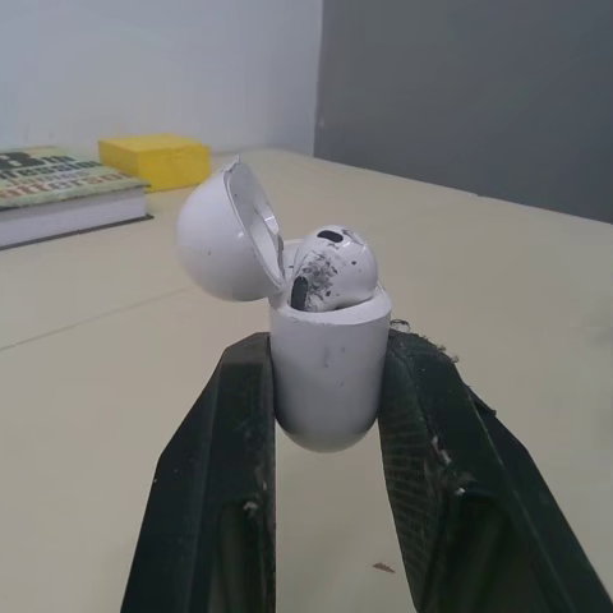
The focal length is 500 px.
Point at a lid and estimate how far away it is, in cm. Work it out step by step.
Location: (227, 236)
Endpoints: (203, 183), (254, 299)
Apparent span = sqrt((254 - 203)^2 + (299 - 183)^2) = 127 px
True span ≈ 1.9 cm
Depth = focal length * true span / apparent span = 500 * 1.9 / 127 = 7.5 cm
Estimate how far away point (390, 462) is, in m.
0.080
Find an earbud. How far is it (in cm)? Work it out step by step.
Location: (336, 264)
Endpoints: (294, 268), (377, 268)
Apparent span = 377 - 294 = 83 px
True span ≈ 1.3 cm
Depth = focal length * true span / apparent span = 500 * 1.3 / 83 = 7.8 cm
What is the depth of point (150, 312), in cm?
31.5
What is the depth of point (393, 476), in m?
0.077
